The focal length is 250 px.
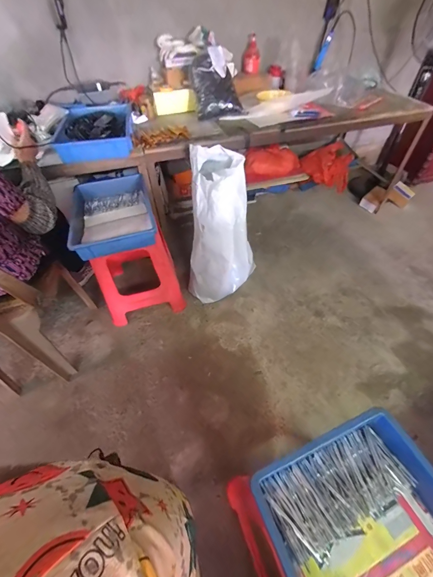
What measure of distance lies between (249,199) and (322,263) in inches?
30.48

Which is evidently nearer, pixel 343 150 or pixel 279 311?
pixel 279 311

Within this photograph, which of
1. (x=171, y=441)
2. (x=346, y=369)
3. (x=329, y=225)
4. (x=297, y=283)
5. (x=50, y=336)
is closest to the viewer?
(x=171, y=441)

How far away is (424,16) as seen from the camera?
133.4 cm

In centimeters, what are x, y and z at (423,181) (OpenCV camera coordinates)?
(179.2, -92.9, 218.9)

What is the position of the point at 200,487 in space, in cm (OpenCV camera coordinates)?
(-5.4, 67.0, 85.0)

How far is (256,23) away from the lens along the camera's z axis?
1463 millimetres

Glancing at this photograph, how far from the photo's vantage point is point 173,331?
124.5 centimetres

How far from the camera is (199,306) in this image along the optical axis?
1344 millimetres

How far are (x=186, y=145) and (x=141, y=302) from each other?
75.8 cm

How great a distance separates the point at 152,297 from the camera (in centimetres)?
124.1

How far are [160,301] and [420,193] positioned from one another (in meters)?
2.395

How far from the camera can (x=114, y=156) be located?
105.3cm

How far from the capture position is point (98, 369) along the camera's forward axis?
45.49 inches

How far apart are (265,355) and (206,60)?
1419 mm

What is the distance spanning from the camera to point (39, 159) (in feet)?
3.485

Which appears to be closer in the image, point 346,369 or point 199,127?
point 346,369

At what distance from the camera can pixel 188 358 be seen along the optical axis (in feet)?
3.810

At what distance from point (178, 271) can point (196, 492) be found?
1.107 m

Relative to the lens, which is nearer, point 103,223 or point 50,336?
point 103,223

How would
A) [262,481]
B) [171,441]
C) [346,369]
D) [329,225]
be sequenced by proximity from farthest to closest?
[329,225] → [346,369] → [171,441] → [262,481]

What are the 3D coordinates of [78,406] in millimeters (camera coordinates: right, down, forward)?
(-579, 495, 1060)

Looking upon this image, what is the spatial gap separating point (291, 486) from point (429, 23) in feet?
7.267
